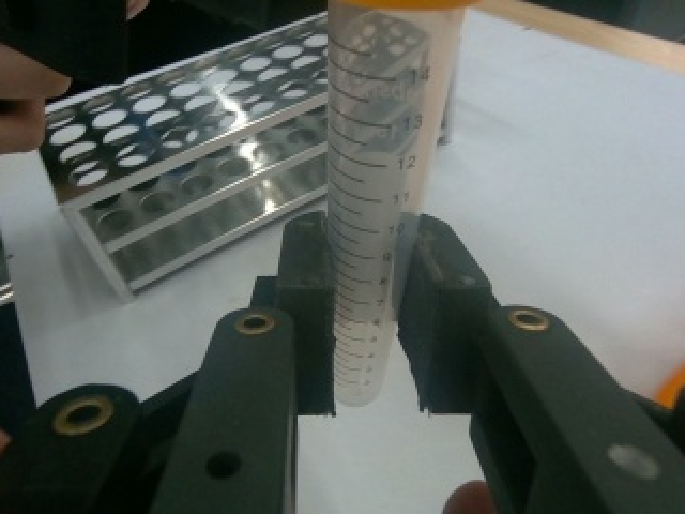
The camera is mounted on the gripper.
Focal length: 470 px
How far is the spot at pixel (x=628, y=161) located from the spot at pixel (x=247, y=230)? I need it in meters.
~0.248 m.
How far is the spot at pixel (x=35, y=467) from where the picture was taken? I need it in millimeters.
~50 mm.
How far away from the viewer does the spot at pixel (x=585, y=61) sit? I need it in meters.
~0.407 m.
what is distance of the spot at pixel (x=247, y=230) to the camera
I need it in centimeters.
~27.6 cm.
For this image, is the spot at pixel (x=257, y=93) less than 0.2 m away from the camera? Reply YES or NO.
NO.
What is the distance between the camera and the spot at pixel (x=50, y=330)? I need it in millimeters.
~249 mm.
